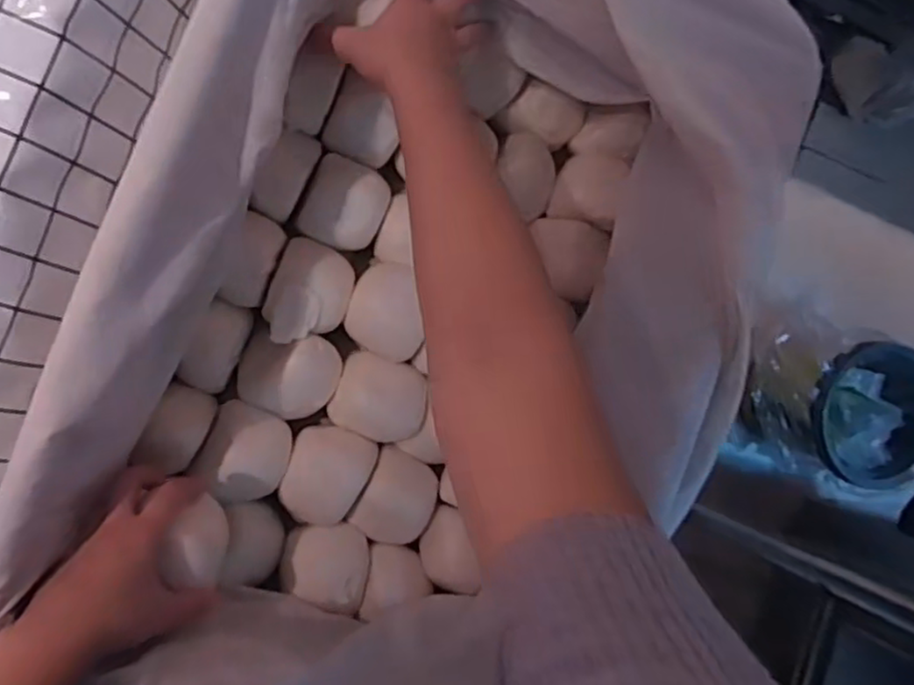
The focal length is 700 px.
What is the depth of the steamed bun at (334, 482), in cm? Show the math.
Edges: (343, 430), (307, 524)
Physical span ≈ 9.0 cm
Apparent span = √((343 − 307)² + (524 − 430)²) = 101 px
Distance = focal length × physical span ÷ apparent span = 700 × 9.0 ÷ 101 = 62.4 cm
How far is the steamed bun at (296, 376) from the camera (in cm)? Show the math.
Edges: (236, 376), (340, 376)
Physical span ≈ 9.3 cm
Apparent span = 340 − 236 = 104 px
Distance = focal length × physical span ÷ apparent span = 700 × 9.3 ÷ 104 = 62.6 cm
